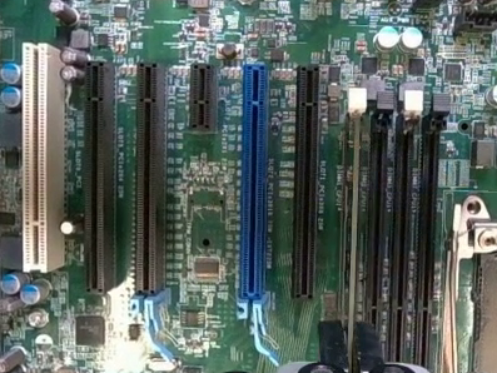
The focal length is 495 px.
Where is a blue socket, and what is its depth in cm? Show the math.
Position in the image: (254, 179)
Edge pixels: (252, 301), (256, 64)
Apparent span = √((256 - 252)² + (301 - 64)²) = 237 px
Actual span ≈ 8.9 cm
Depth = focal length × actual span / apparent span = 495 × 8.9 / 237 = 18.6 cm
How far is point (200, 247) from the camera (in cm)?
19.7
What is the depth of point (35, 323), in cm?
19.5
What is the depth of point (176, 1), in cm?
19.2
